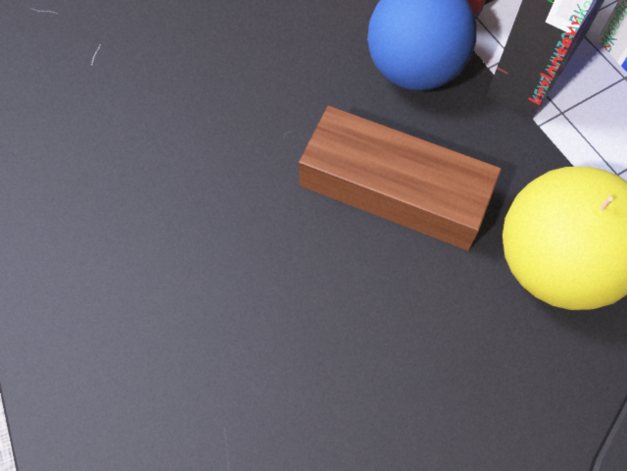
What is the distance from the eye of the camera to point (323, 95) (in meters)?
0.449

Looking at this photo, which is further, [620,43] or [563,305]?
[620,43]

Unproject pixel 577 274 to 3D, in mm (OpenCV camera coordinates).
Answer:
(129, 19, 336)

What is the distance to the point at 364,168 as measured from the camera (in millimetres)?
392

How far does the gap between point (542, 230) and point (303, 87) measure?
188 millimetres

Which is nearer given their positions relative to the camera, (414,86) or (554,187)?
(554,187)

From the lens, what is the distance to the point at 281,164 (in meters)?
0.427

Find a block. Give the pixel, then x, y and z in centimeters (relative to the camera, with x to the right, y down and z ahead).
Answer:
(398,177), at (4.8, -3.3, 39.0)

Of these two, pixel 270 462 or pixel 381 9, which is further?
pixel 381 9

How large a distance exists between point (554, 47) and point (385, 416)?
222 mm

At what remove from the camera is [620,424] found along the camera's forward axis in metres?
0.352

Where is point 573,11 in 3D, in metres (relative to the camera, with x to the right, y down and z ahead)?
(0.134, -0.115, 0.354)

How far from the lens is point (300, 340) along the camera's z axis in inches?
15.01

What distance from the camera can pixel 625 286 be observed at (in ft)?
1.118

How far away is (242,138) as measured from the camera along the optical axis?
0.435m

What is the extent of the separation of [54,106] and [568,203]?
0.320m

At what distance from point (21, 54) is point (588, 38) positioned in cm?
38.3

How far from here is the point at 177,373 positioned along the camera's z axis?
37.4cm
